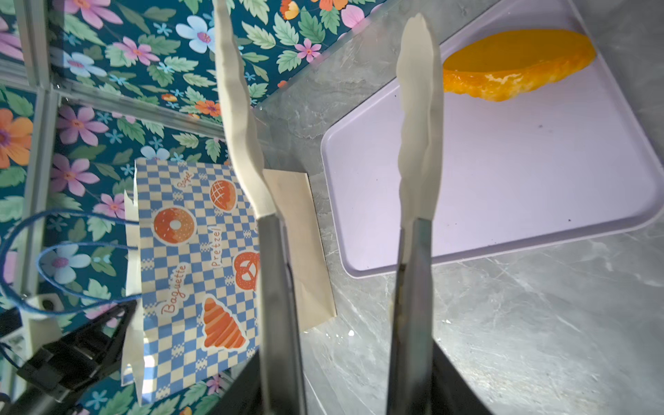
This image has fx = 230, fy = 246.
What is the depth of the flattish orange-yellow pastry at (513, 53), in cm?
25.1
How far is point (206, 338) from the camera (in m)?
0.279
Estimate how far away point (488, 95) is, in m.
0.257
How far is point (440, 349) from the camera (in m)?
0.067
